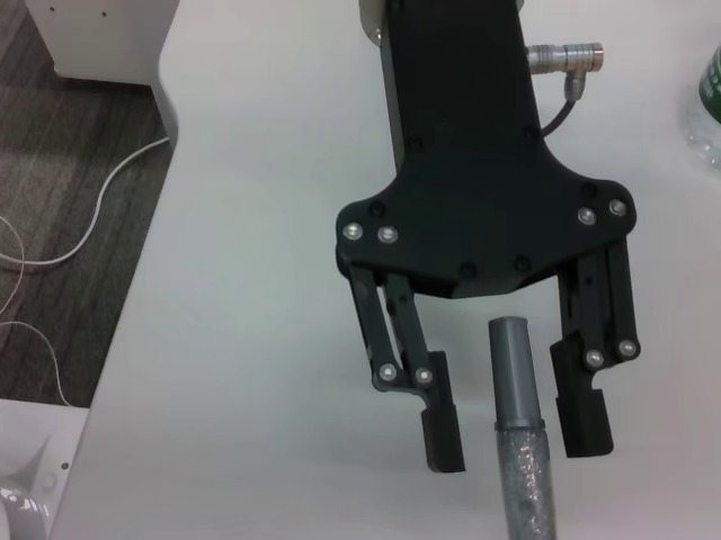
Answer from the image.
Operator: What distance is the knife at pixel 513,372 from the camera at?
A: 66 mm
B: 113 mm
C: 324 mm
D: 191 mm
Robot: D: 191 mm
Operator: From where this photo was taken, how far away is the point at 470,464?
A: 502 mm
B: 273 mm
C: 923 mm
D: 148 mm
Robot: B: 273 mm
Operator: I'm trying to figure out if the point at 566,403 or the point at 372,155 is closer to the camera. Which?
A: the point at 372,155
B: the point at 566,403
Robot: B: the point at 566,403
